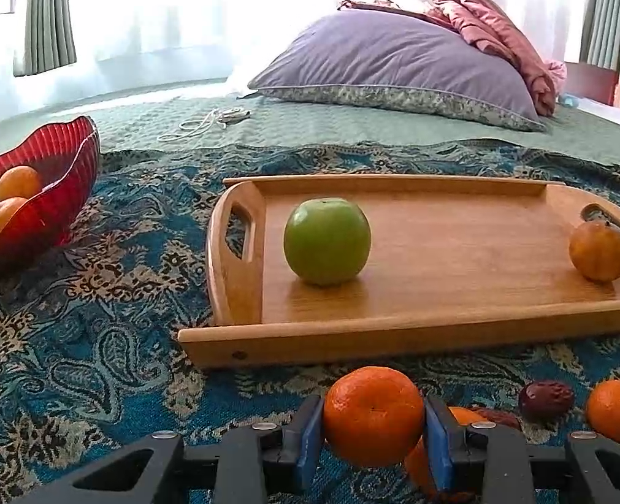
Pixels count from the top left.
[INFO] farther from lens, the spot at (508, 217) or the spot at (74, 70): spot at (74, 70)
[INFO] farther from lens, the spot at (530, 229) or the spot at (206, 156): spot at (206, 156)
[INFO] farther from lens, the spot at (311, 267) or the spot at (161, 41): spot at (161, 41)
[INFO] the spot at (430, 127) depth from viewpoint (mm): 820
